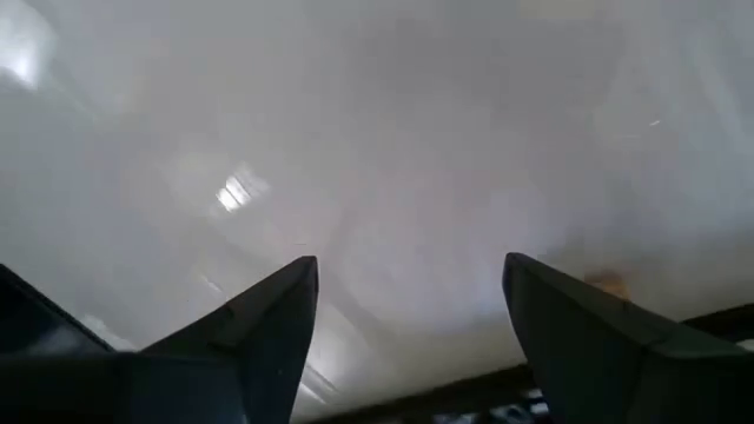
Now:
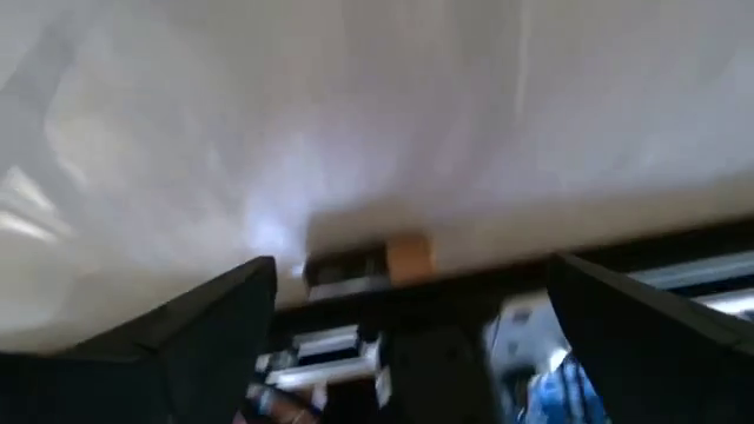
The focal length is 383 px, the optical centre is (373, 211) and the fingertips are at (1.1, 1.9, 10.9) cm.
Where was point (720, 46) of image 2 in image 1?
out of view
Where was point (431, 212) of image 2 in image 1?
[612, 255]
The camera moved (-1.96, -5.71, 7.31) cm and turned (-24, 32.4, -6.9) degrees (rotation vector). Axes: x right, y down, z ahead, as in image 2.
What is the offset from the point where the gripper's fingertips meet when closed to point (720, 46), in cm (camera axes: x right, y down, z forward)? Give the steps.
Match in image 1: out of view, so can't triangulate
Depth by eye ~ 9.6 cm
Right of the camera = (x - centre x) * depth / focal length = (720 - 373) * 9.6 / 383 = 8.7 cm
Down from the camera = (y - centre y) * depth / focal length = (46 - 211) * 9.6 / 383 = -4.1 cm
Offset = (right, down, depth) - fingertips = (8.7, -4.1, 9.6) - (1.1, 1.9, 10.9) = (7.6, -6.0, -1.3) cm
Between the fingers? no
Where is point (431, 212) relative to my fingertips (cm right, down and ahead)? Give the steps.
Match in image 1: (612, 255)
Lens distortion: small
Corrected for the turn = (612, 255) rotated by (24, -32.4, 6.9) degrees = (374, 106)
Shift in y = 106 - 212 = -106 px
Pixels from centre = 106 - 211 = -105 px
Depth = (focal length * move down - pixels from centre * move ahead) / shift = (383 * (-5.71) - (-105) * 7.31) / (-106) = (-2186.93 - (-767.55)) / (-106) = -1419.38 / (-106) = 13.4 cm
Right of the camera = (x - centre x) * depth / focal length = (431 - 373) * 13.4 / 383 = 2.0 cm
Down from the camera = (y - centre y) * depth / focal length = (212 - 211) * 13.4 / 383 = 0.0 cm
Offset = (right, down, depth) - fingertips = (2.0, 0.0, 13.4) - (1.1, 1.9, 10.9) = (0.9, -1.9, 2.5) cm
Between the fingers? no
